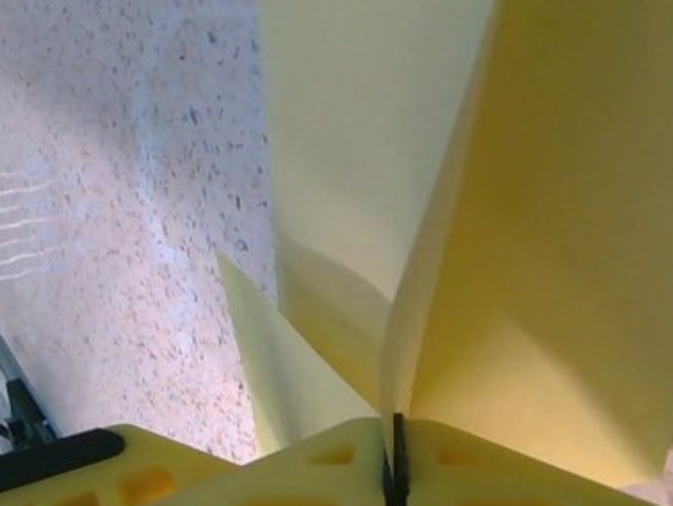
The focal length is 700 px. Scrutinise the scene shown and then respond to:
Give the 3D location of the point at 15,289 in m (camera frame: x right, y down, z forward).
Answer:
(-0.220, 0.024, 0.497)

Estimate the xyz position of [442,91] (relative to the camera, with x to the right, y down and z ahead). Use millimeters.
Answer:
(17, -26, 110)

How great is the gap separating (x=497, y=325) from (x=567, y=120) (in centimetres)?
3.5

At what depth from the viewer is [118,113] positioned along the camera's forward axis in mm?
242

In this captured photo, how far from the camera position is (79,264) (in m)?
0.335

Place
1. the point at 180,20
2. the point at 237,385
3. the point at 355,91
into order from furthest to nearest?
1. the point at 237,385
2. the point at 180,20
3. the point at 355,91

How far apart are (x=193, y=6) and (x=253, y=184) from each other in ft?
0.162

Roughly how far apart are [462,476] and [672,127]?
4.7 centimetres

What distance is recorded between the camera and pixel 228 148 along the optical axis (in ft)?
0.593

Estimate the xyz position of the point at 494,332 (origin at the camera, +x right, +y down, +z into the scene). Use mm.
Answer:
(25, 12, 110)

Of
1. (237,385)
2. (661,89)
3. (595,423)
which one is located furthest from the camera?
(237,385)

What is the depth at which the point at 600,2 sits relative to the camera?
0.267 feet

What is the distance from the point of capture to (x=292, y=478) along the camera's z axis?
0.244 feet

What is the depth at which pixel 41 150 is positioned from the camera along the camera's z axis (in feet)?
1.129

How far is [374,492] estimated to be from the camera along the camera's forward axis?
0.071m

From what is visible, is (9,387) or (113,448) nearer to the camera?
(113,448)

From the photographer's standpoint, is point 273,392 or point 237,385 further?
point 237,385

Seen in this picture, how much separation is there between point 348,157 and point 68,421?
37.8 centimetres

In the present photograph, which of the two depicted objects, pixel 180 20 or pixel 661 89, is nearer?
pixel 661 89

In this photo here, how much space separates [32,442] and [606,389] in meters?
0.512

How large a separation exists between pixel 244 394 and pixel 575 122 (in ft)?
0.491

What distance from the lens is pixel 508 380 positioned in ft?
0.363

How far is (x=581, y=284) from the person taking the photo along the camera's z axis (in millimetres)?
95
